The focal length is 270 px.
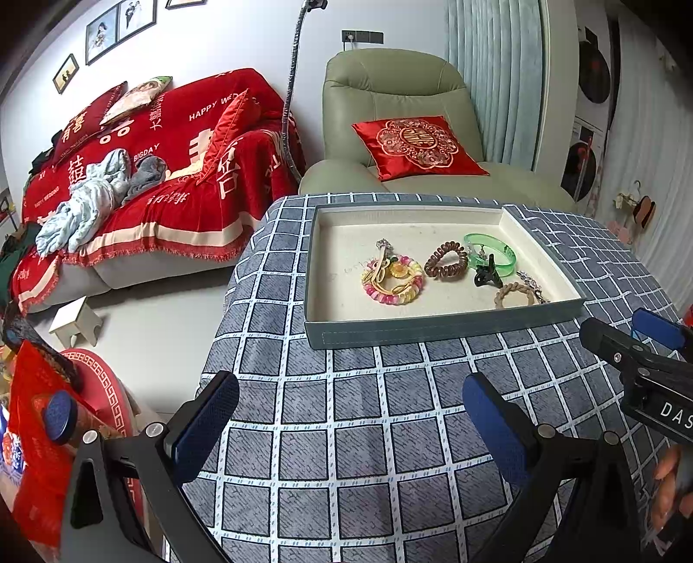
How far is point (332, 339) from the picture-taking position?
20.9 cm

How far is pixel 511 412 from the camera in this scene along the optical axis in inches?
2.91

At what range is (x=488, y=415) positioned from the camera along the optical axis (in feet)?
0.267

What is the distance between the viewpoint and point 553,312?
0.206m

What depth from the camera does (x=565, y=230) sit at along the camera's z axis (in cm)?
38.1

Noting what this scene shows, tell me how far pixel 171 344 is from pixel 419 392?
106.9 centimetres

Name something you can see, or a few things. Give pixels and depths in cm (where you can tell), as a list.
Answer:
- green bangle (490, 253)
- pink-yellow bead bracelet (394, 282)
- brown spiral hair tie (446, 260)
- small stool (76, 321)
- grey-blue tray (433, 331): 20.9 cm
- checked tablecloth (347, 455): 15.5 cm

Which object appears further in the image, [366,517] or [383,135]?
[383,135]

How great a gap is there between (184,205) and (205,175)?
154 millimetres

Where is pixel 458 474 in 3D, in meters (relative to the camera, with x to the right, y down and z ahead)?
(0.072, 0.118, 0.137)

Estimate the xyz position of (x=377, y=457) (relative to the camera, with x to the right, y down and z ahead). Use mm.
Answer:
(18, 106, 153)

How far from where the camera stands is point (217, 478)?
0.136 m

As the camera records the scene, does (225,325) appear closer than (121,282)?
Yes

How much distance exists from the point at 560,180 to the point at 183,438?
1.675 metres

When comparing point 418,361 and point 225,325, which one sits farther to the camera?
point 225,325

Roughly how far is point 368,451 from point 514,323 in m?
0.169

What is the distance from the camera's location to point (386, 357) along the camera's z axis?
210mm

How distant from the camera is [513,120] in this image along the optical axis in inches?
33.87
